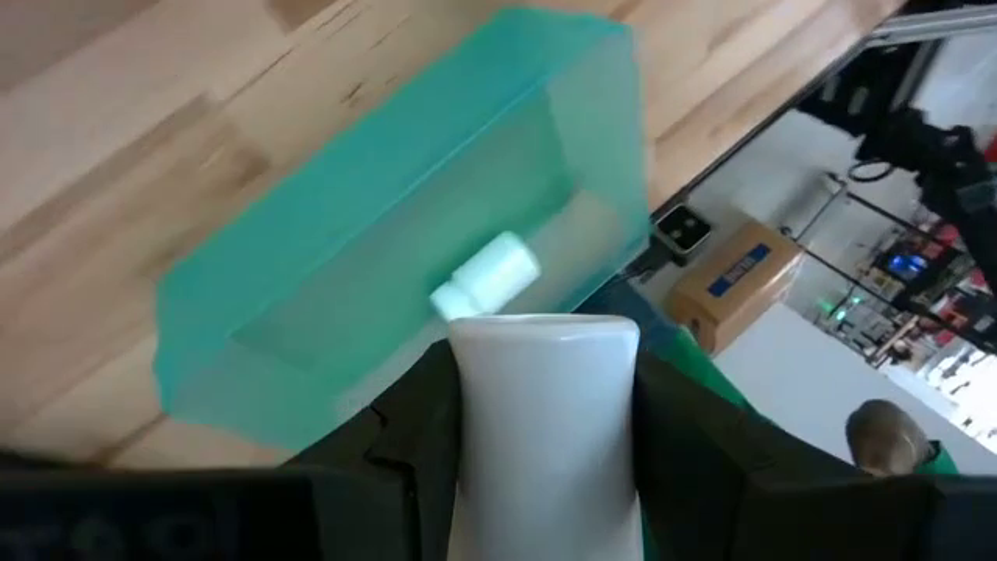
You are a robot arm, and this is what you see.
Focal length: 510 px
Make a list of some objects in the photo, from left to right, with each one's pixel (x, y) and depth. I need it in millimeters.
- teal translucent plastic bin: [285, 323], 295 mm
- small white bottle: [485, 284], 337 mm
- black electronic device: [684, 231], 475 mm
- brown cardboard box: [736, 282], 2980 mm

